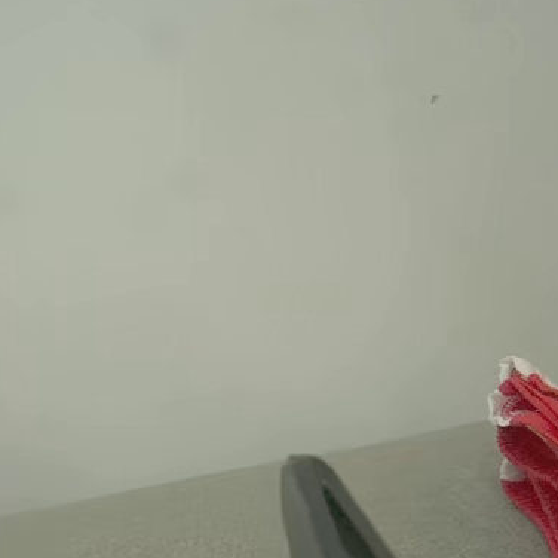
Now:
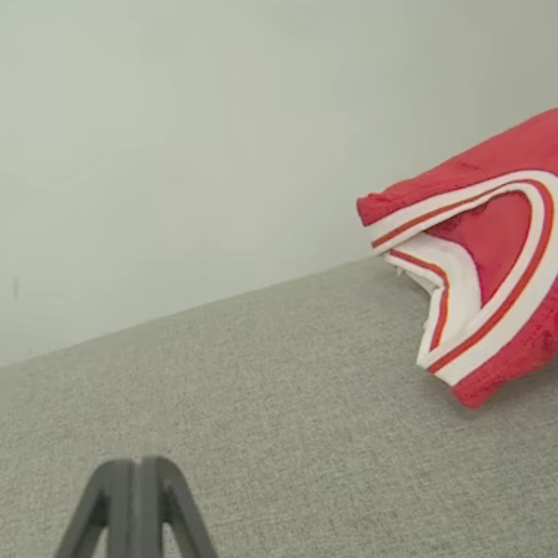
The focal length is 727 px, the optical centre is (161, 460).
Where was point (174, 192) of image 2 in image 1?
[205, 354]
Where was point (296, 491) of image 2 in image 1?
out of view
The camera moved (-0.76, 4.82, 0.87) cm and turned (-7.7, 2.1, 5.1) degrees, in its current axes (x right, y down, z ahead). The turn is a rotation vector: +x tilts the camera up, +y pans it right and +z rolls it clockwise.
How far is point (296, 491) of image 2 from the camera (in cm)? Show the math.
Match in image 1: out of view, so can't triangulate
Estimated depth ≈ 28.1 cm
